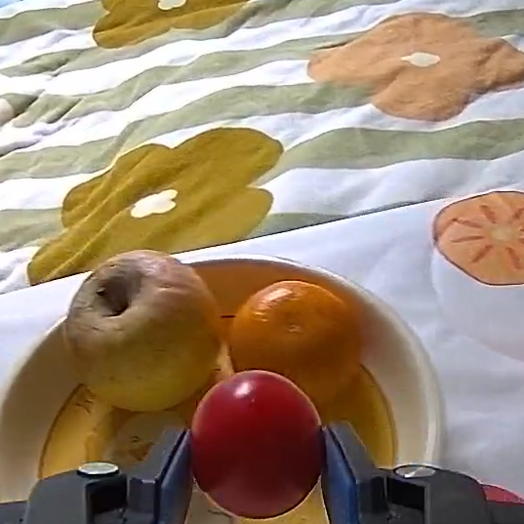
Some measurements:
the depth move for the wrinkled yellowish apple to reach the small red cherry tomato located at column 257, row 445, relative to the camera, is closer
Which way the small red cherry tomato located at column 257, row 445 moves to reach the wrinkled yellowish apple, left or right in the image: left.
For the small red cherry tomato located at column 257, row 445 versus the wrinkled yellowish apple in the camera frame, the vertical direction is down.
